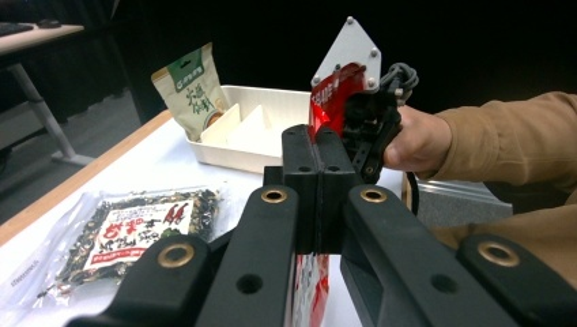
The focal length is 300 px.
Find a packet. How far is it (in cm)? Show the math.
Position in the image: (187, 83)
Endpoints: (180, 59), (214, 120)
Size in pixels = √((214 − 180)² + (120 − 59)²) = 70 px
Real size ≈ 11.6 cm
Distance from the camera = focal length × real size ÷ size in pixels = 300 × 11.6 ÷ 70 = 49.7 cm
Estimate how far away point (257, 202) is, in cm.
7.7
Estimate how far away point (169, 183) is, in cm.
48.7
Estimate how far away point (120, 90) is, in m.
2.492
